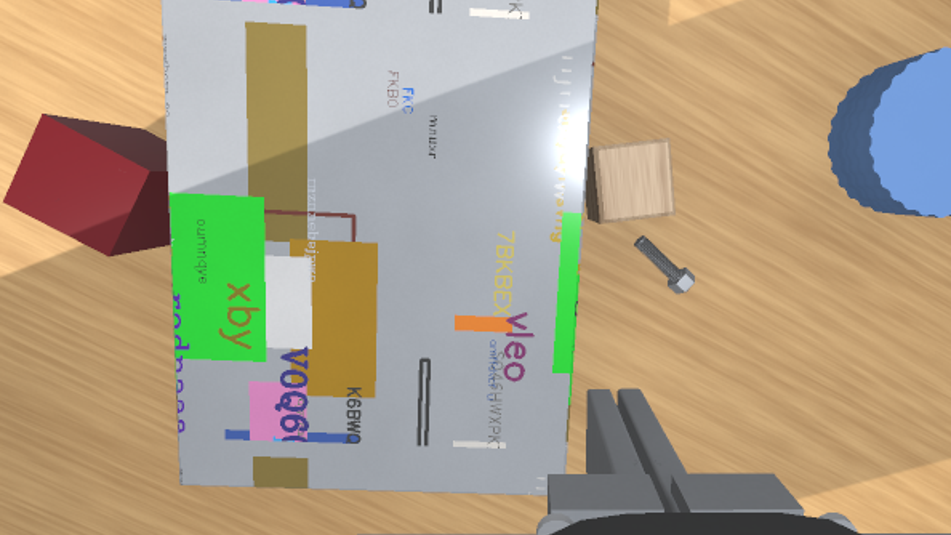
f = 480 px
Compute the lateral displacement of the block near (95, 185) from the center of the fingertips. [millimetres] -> Close to 133 mm to the left.
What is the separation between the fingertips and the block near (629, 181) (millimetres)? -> About 69 mm straight-line.
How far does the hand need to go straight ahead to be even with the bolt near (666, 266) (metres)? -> Still 0.055 m.
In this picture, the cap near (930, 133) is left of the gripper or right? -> Right, no doubt.
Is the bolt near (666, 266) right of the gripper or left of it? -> Right, that's it.
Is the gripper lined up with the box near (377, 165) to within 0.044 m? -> Nope.
